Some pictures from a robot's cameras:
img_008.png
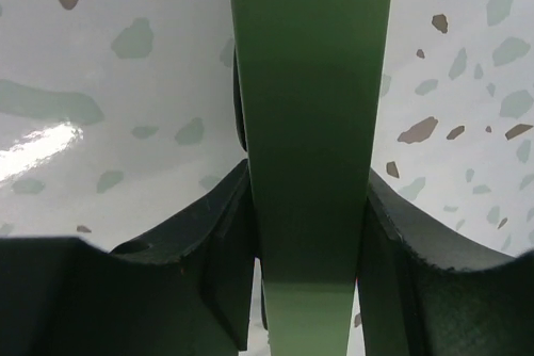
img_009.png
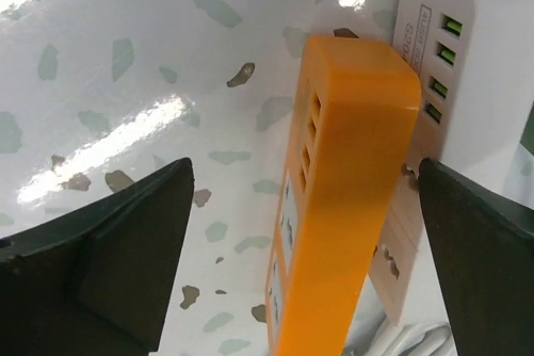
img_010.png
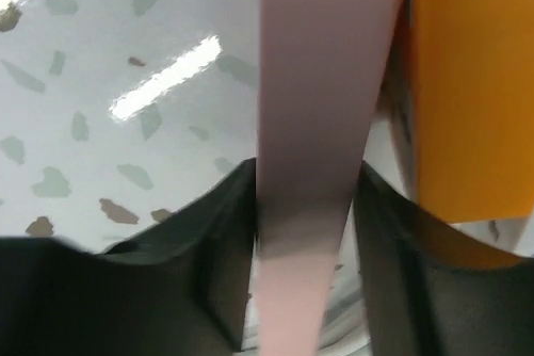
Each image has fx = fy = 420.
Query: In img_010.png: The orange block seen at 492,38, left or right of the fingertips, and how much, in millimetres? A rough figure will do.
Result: I'd say 37 mm to the right.
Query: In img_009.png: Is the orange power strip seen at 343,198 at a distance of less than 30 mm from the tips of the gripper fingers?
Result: Yes.
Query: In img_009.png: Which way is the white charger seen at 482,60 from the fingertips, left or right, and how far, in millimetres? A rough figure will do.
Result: Best guess: 54 mm to the right.
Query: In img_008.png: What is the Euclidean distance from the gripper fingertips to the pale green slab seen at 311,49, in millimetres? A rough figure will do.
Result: Around 75 mm, I'd say.
